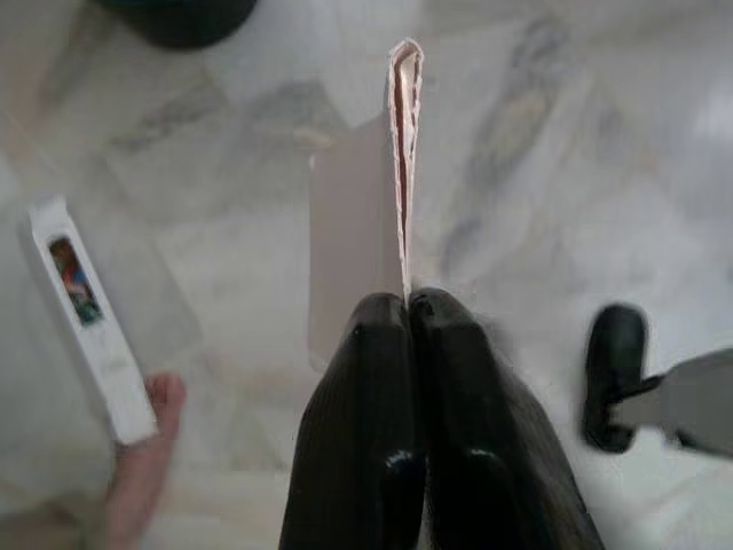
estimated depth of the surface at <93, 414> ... 66.1 centimetres
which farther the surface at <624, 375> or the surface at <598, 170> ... The surface at <598, 170>
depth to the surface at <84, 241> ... 67.5 centimetres
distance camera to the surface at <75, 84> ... 80.7 centimetres
